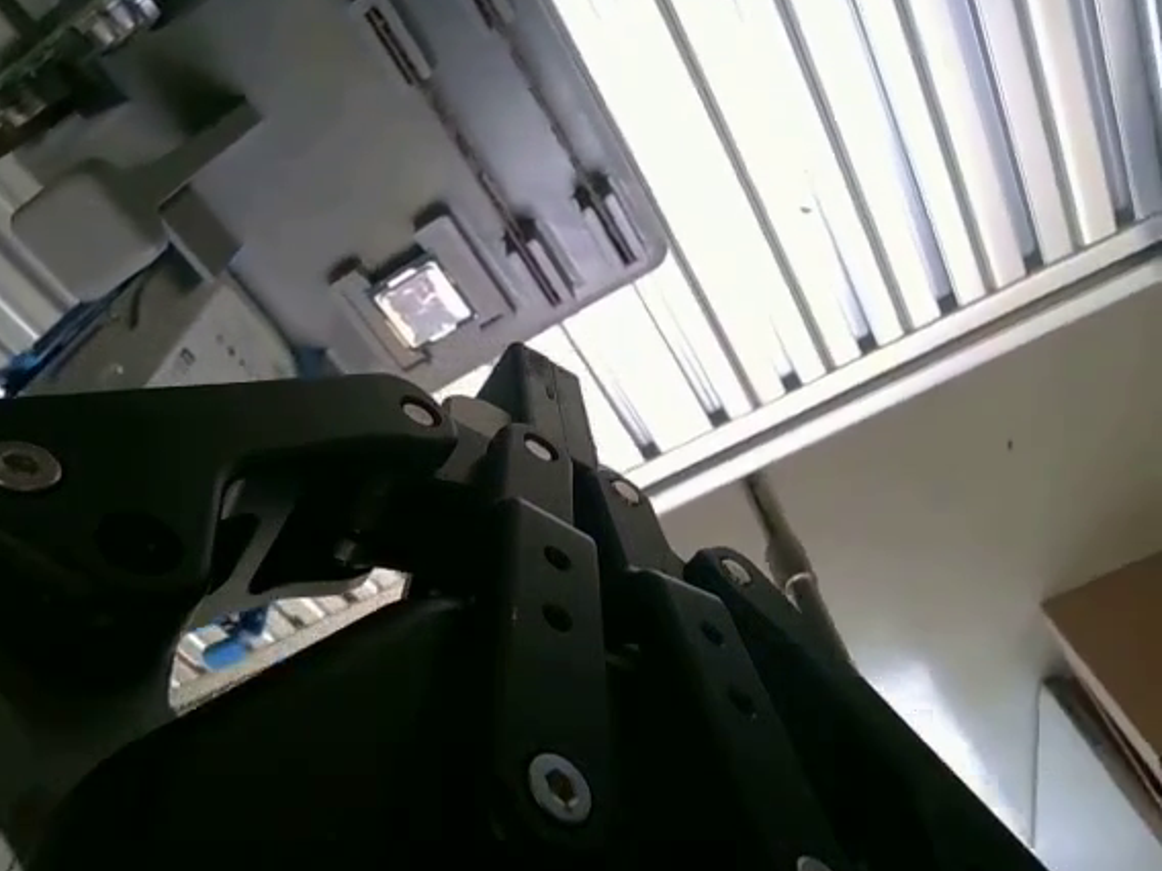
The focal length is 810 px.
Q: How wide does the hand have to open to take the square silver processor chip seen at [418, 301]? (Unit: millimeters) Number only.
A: 34
